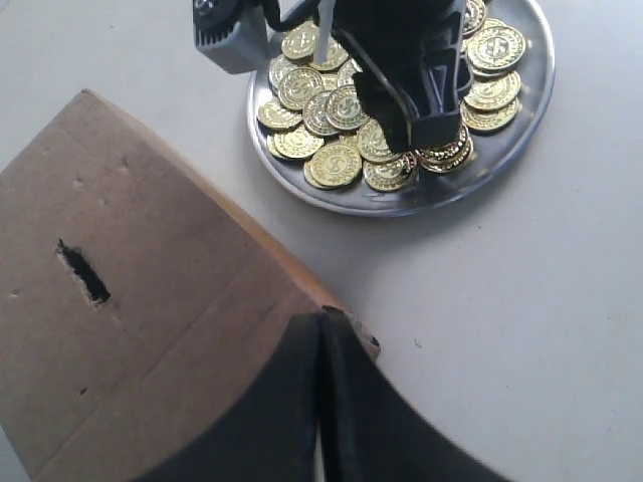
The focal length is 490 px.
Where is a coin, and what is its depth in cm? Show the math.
Pixel: (302, 82)
Edge pixels: (282, 103), (315, 71)
Span in pixels = √((315 − 282)² + (103 − 71)²) = 46 px
Real span ≈ 3.4 cm
Depth = focal length × real span ÷ span in pixels = 490 × 3.4 ÷ 46 = 36.2 cm
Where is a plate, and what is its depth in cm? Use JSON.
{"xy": [498, 150], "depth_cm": 29.9}
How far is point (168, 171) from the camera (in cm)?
23.8
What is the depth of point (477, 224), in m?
0.293
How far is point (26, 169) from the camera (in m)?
0.268
